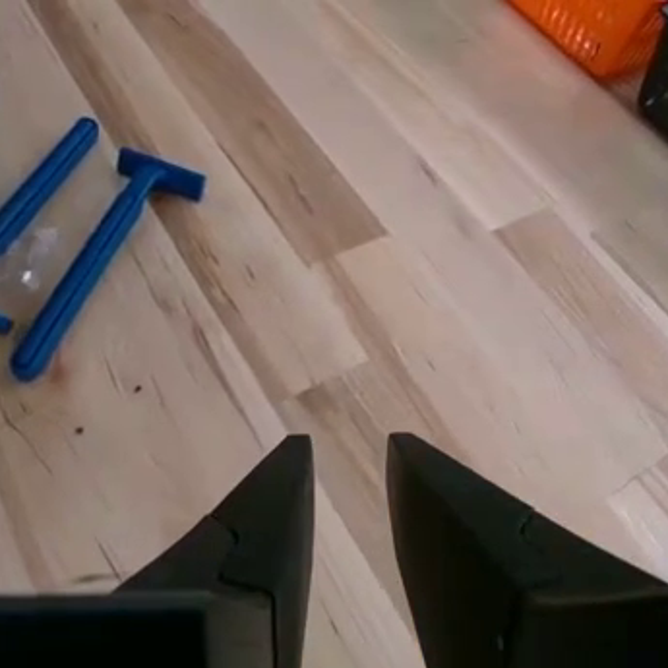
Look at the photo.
1. One statement says the orange bin located at x=607, y=30 is right of the image centre; another says it is left. Which should be rejected, the first or the second?
the second
2. Which side should I shove the orange bin located at x=607, y=30 from, left or right, so it slides out of the frame across the closer side edge?
left
